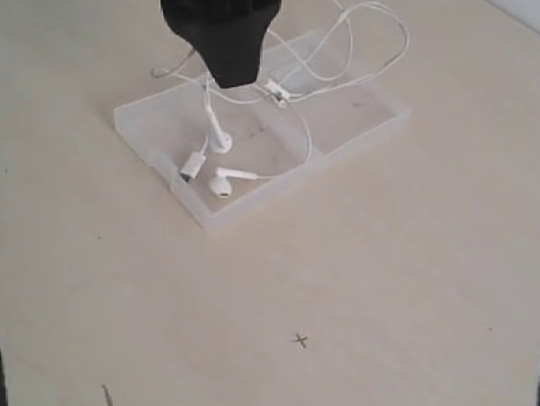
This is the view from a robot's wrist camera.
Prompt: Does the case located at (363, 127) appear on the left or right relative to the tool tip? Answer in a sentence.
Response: To line up with the case located at (363, 127), the gripper must shift right.

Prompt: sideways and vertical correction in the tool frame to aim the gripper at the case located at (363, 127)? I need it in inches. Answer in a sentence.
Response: In the tool frame, pointing the fingers straight at the case located at (363, 127) calls for a shift of 3.0 inches right and 2.4 inches down.

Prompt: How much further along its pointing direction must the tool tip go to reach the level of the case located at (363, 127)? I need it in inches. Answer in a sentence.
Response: Only counting the approach direction, the case located at (363, 127) is forward of the fingertip plane by 15.9 inches.

